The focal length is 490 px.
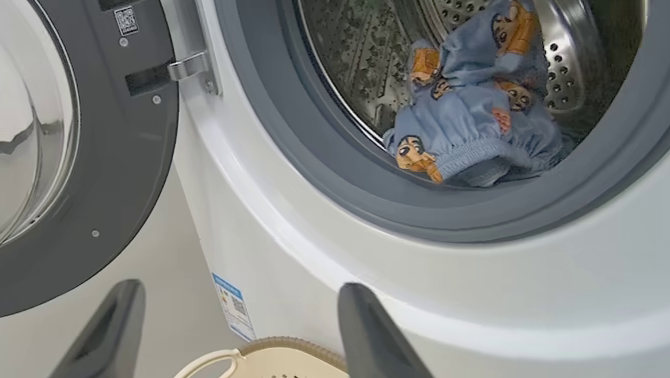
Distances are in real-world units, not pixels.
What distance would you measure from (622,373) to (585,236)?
2.96 inches

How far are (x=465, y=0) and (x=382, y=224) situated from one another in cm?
33.8

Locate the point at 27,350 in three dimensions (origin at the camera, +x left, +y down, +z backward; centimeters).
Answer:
(47.9, 25.6, -67.9)

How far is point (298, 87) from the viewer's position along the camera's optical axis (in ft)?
1.419

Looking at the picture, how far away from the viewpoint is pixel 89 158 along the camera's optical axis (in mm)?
410

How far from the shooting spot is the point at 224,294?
63.2 cm

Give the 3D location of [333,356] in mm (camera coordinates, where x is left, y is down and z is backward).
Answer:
(2, 161, -469)

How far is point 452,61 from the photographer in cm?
40.6

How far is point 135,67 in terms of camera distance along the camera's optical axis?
40.0 cm

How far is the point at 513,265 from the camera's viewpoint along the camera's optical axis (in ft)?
1.075

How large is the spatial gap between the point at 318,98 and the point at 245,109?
2.55 inches

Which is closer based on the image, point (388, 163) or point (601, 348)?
point (601, 348)

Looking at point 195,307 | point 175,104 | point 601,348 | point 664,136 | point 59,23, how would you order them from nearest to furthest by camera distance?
point 664,136
point 601,348
point 59,23
point 175,104
point 195,307

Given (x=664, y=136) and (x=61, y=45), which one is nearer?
(x=664, y=136)

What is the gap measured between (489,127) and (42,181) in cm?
36.7

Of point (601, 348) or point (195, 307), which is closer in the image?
point (601, 348)

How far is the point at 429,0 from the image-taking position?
62.0 centimetres

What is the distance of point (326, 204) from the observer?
0.424 meters

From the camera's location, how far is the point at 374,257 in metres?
0.410

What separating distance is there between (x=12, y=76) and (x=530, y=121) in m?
0.408

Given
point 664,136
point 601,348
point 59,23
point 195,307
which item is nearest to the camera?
point 664,136

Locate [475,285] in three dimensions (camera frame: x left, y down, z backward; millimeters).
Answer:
(-93, 66, -355)

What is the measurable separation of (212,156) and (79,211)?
140 mm
